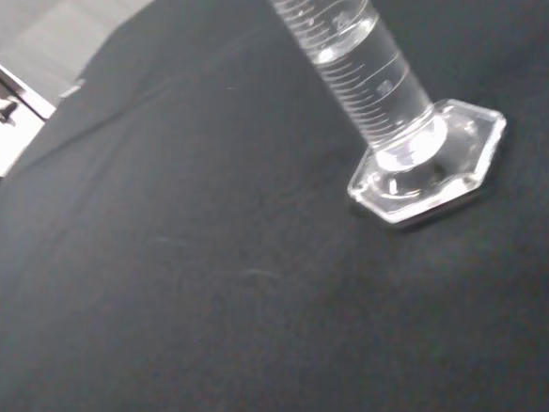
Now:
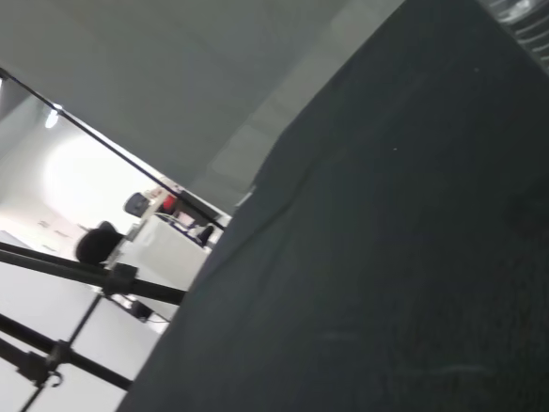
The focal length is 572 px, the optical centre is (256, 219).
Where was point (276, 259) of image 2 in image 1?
[109, 163]
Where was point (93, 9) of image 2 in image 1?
out of view
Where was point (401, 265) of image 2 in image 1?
[224, 191]
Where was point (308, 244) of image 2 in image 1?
[143, 155]
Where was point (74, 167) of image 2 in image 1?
out of view
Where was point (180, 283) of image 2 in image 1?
out of view
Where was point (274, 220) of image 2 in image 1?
[106, 123]
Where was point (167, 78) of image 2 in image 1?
out of view
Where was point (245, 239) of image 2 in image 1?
[73, 136]
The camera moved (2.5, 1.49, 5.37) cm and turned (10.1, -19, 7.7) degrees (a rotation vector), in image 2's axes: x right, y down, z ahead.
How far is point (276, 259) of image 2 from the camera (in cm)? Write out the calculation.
Match in image 1: (109, 163)
Lens distortion: small
Without the rotation = (109, 163) rotated by (-10.1, 19, -7.7) degrees = (303, 272)
Disparity in x = 303 - 276 = 27 px
Pixels from centre = 303 - 256 = 47 px
Depth = (focal length · move right - pixels from centre · move ahead) / disparity = (572 · 2.5 - 47 · 5.37) / 27 = (1430 - 252.39) / 27 = 1177.61 / 27 = 43.6 cm
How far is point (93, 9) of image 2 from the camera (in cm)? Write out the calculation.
Match in image 1: out of view, so can't triangulate
Depth by eye ≈ 162.9 cm
